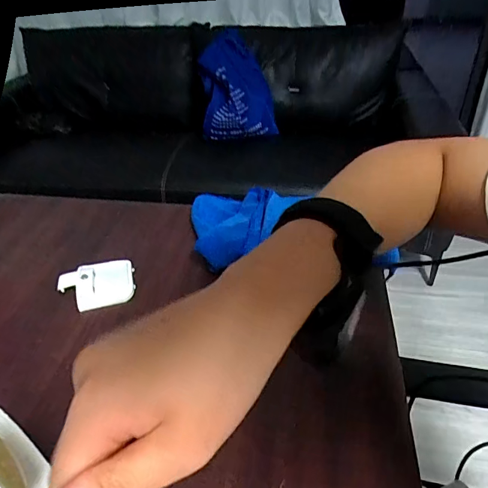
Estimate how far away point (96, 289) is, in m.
0.45
